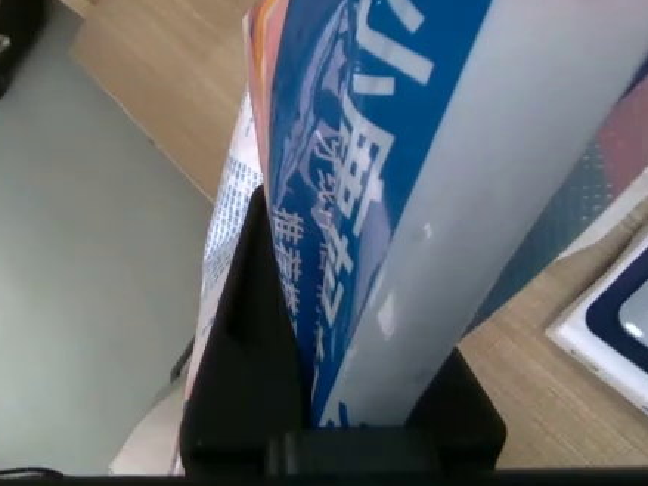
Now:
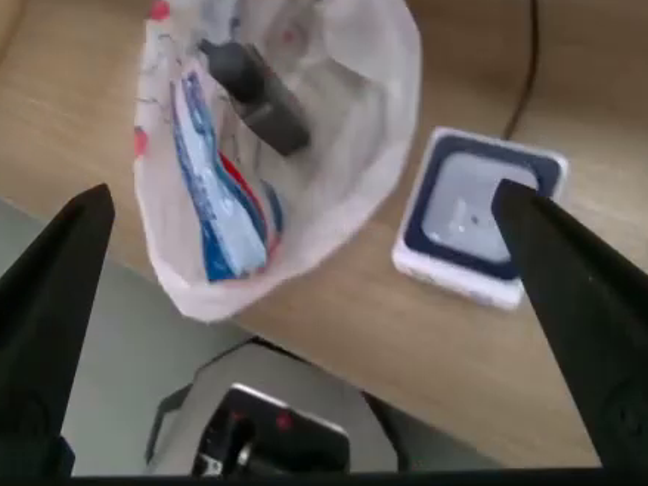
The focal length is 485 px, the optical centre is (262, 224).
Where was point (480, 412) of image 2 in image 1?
out of view
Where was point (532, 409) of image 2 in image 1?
out of view
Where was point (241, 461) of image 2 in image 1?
hidden
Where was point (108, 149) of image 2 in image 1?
[234, 72]
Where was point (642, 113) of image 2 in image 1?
out of view
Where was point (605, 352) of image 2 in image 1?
on the gripper
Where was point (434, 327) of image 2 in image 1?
[569, 419]
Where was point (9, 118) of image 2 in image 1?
[135, 3]
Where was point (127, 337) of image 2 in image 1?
[185, 250]
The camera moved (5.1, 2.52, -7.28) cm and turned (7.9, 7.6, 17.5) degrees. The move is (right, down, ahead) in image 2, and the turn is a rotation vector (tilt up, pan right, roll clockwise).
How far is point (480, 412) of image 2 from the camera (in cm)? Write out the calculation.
Same point in image 1: out of view, so can't triangulate
Depth ≈ 36.5 cm
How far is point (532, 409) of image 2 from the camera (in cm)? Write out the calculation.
Same point in image 1: out of view, so can't triangulate
Depth ≈ 35.3 cm
